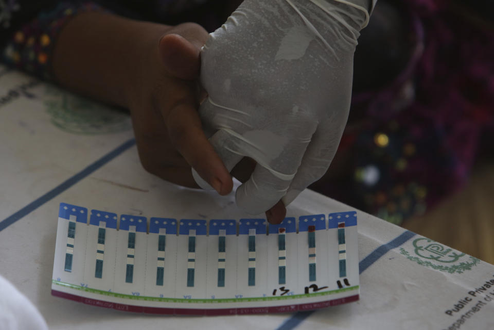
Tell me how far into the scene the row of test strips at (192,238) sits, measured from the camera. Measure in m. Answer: 0.412 metres.
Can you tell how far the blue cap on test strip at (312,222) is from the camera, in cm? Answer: 41.5 centimetres.
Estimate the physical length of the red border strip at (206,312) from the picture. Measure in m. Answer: 0.149 metres.
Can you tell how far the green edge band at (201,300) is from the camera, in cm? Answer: 39.1 centimetres.
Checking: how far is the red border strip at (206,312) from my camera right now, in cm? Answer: 38.8 centimetres.
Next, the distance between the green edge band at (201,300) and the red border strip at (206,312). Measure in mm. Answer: 7 millimetres.
